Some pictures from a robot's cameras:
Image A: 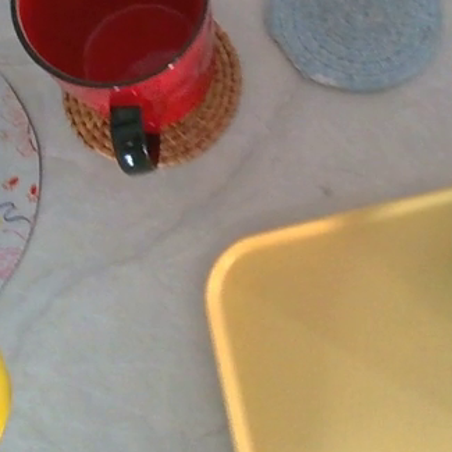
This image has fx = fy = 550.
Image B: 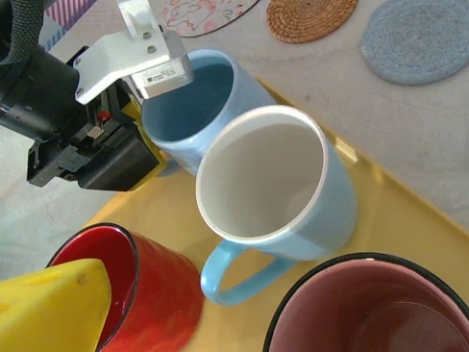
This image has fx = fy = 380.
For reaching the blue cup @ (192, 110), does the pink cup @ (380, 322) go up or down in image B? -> up
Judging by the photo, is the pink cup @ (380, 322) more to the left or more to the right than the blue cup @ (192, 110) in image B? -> right
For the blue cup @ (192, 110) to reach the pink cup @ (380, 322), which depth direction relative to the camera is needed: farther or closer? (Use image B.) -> closer
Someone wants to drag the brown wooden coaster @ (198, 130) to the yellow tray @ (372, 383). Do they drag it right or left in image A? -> right
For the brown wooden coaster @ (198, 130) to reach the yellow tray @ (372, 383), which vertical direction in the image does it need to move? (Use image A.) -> down
